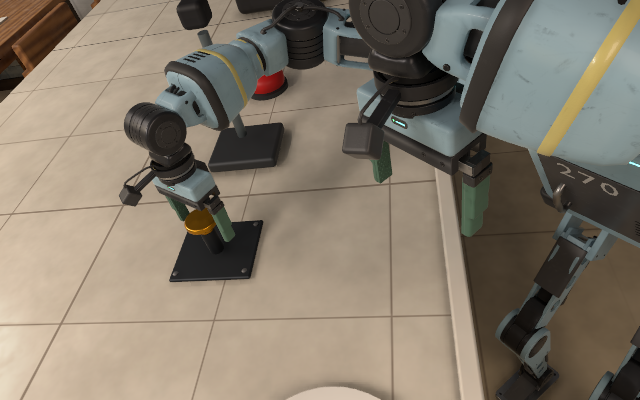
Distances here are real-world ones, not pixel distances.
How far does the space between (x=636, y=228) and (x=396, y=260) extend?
38.7 centimetres

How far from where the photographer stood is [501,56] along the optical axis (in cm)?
27.2

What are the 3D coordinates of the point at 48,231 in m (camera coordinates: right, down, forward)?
(-0.608, 0.071, 1.062)

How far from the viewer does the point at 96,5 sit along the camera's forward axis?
6.973ft

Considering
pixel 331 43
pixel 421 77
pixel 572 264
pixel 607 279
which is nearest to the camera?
pixel 421 77

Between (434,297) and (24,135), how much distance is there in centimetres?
128.6

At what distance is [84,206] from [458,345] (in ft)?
2.882

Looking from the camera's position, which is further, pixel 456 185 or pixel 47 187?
pixel 456 185

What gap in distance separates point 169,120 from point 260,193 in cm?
34.6

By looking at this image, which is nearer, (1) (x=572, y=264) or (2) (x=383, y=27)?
(2) (x=383, y=27)

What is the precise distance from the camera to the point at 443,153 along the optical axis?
1.274 ft

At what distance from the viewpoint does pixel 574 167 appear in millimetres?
702

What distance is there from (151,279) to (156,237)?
0.109 metres

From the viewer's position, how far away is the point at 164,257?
36.74 inches

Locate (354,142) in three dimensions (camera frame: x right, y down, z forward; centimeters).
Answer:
(2.6, -4.3, 35.2)

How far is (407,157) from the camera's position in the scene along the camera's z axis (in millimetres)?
998

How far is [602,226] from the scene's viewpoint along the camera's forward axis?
87.5cm

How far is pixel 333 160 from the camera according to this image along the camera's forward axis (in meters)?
1.039

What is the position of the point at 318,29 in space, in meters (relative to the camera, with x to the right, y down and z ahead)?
(-0.002, -0.283, 0.788)

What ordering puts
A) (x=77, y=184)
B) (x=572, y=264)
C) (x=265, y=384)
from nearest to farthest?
(x=265, y=384) < (x=572, y=264) < (x=77, y=184)

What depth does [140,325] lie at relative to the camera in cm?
82.8

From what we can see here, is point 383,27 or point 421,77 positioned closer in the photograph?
point 383,27

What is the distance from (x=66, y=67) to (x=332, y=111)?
1.105 m
